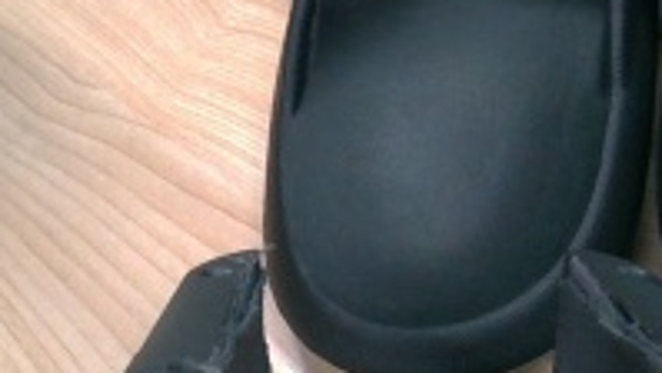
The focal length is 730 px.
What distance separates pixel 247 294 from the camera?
0.090 metres

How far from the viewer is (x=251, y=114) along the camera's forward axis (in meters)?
0.238

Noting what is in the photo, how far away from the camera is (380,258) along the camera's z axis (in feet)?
0.517

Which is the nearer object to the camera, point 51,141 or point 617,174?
point 617,174

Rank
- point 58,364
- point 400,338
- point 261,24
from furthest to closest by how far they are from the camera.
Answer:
point 261,24 > point 58,364 > point 400,338

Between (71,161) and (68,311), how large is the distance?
6.1cm

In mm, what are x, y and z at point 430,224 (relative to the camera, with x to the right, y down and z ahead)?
(22, 9, 159)

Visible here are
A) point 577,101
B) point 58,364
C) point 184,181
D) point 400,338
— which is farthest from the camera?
point 184,181

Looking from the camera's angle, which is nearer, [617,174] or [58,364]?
[617,174]

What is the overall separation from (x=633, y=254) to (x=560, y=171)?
0.111 ft

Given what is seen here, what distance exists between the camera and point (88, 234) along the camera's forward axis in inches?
8.71

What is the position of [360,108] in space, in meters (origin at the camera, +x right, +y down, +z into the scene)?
(0.008, -0.019, 0.185)

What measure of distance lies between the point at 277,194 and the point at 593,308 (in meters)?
0.105

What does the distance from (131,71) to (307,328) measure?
0.147 metres

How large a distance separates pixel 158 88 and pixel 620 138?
16.1 centimetres

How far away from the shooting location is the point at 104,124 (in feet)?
0.830

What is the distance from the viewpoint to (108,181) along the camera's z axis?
0.234m

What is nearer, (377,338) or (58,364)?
(377,338)

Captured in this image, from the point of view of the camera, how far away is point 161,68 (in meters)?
0.267

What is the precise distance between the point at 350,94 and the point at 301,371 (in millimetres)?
71

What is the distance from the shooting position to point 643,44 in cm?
17.1

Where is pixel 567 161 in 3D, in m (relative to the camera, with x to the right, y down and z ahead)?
(0.052, -0.005, 0.158)

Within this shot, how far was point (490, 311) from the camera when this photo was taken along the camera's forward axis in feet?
0.470
